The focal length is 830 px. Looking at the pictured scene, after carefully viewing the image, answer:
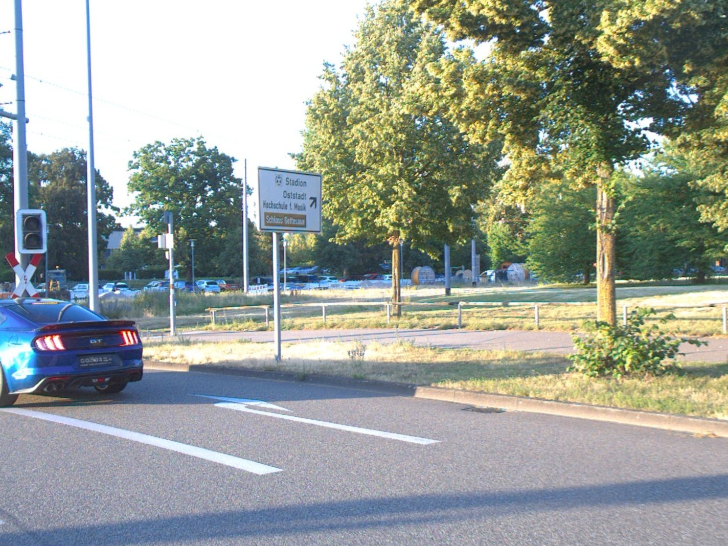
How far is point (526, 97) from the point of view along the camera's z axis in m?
12.0

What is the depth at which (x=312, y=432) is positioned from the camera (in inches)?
332

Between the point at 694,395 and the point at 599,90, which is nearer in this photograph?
the point at 694,395

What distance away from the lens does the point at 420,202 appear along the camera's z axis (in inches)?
983

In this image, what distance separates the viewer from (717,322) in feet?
63.0

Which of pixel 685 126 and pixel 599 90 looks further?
pixel 685 126

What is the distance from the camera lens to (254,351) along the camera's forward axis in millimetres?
15831

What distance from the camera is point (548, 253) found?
186 feet

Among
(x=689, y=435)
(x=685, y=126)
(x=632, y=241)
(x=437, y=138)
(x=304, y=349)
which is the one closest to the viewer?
(x=689, y=435)

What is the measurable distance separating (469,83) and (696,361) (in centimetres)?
560

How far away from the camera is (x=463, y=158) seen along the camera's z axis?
80.8 ft

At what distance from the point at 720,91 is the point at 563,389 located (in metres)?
4.58

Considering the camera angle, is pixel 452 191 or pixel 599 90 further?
pixel 452 191

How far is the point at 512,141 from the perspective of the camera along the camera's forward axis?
13.5 m

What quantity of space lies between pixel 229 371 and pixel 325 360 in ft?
5.55

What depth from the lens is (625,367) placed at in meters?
11.9

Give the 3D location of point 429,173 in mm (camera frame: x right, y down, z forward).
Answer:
(2087, -3018, 26332)

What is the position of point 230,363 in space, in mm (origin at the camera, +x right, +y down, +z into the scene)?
(-2385, 1541, 14651)

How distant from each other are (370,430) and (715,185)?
12.3 m

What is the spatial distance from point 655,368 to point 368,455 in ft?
20.3

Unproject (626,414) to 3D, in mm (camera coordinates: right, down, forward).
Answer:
(2922, 1507, 9222)

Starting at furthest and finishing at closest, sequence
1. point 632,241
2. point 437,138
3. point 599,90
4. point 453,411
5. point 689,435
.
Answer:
point 632,241, point 437,138, point 599,90, point 453,411, point 689,435

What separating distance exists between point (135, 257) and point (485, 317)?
5780 cm
